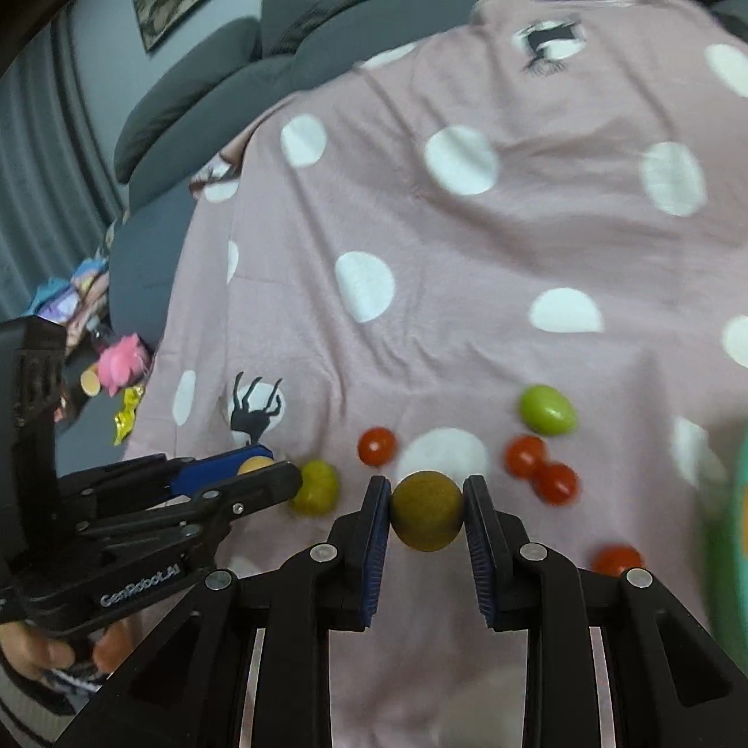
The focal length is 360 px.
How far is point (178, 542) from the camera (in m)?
0.085
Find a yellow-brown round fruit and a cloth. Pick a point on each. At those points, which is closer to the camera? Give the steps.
Yellow-brown round fruit: at (427, 510), depth ≈ 10.6 cm
Cloth: at (544, 231), depth ≈ 28.4 cm
Compare the depths: 10.6 < 28.4
Closer: yellow-brown round fruit
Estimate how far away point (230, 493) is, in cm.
12.7
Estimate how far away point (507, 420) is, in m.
0.270
